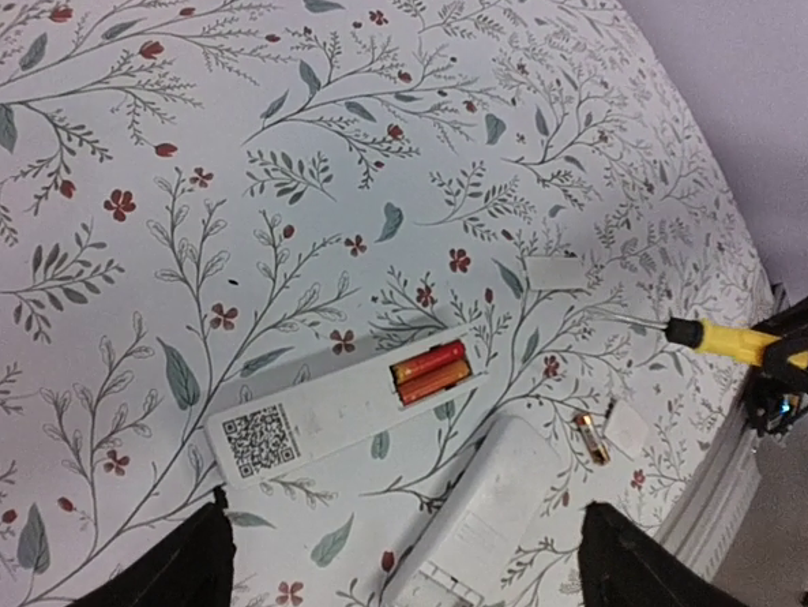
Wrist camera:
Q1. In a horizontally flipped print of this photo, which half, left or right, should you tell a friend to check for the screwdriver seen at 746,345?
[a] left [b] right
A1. [a]

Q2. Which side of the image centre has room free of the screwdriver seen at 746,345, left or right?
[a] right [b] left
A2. [b]

